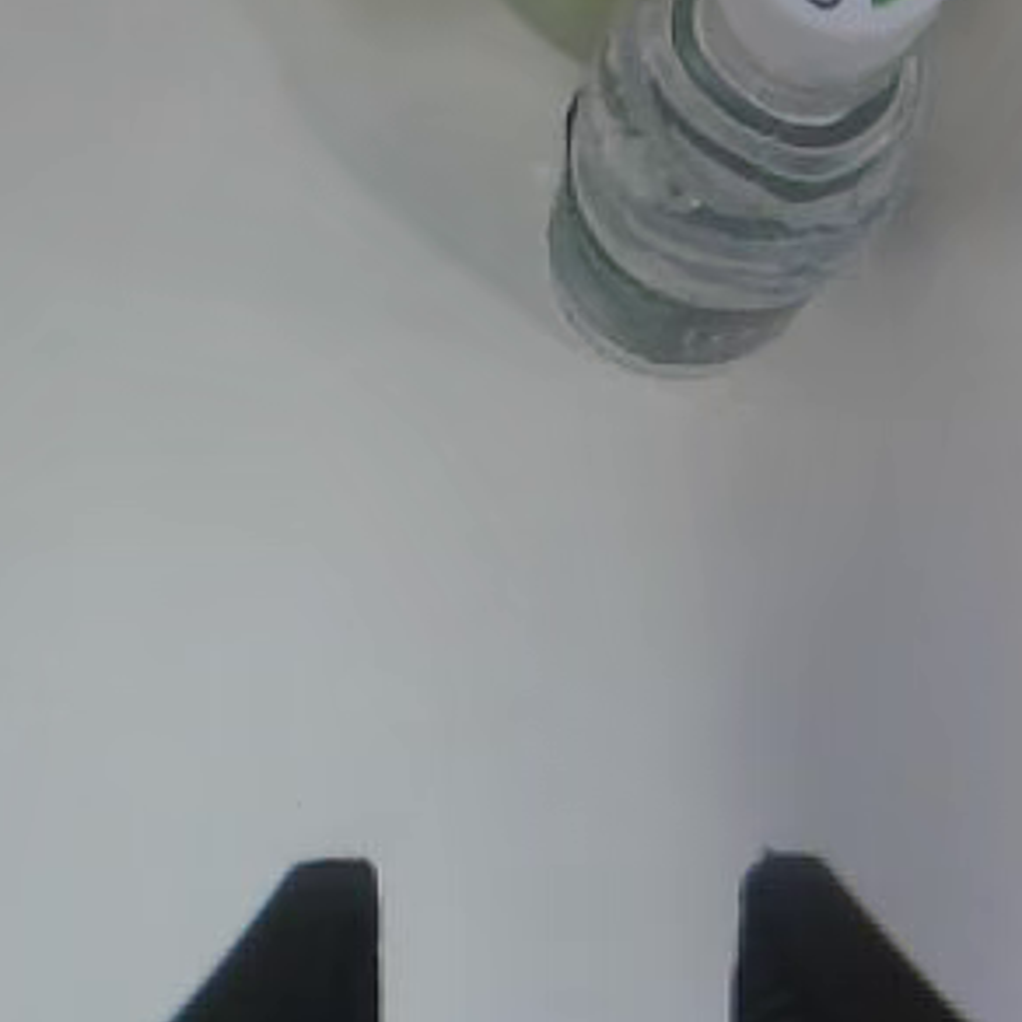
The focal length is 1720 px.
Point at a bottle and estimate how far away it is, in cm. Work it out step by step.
Pixel: (743, 117)
Edges: (620, 15), (905, 173)
Size in the image = sqrt((905 - 620)^2 + (173 - 15)^2) = 326 px
Physical size: about 5.4 cm
Distance from the camera = focal length * physical size / size in the image = 1720 * 5.4 / 326 = 28.5 cm
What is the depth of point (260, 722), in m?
0.39
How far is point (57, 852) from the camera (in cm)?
38.9
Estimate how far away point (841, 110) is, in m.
0.26
